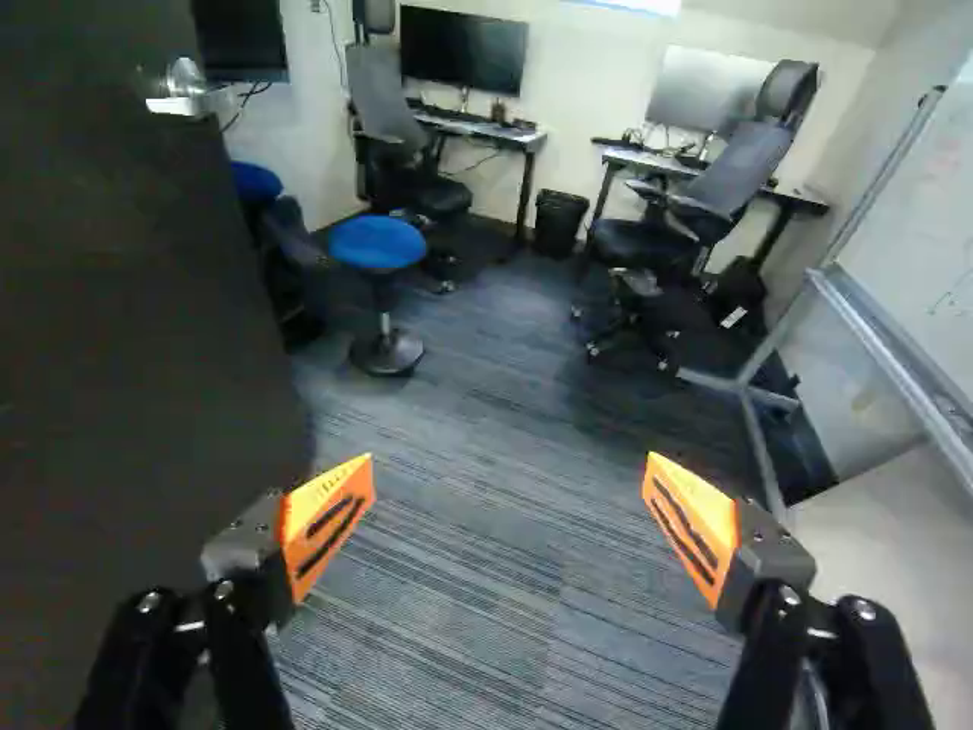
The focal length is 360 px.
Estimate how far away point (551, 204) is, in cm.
248.0
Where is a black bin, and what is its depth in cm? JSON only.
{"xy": [561, 224], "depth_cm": 254.7}
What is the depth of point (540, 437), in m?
1.390
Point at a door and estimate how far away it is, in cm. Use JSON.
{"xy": [136, 336], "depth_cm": 48.4}
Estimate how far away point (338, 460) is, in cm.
120.9
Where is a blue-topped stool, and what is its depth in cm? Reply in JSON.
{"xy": [376, 242], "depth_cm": 123.9}
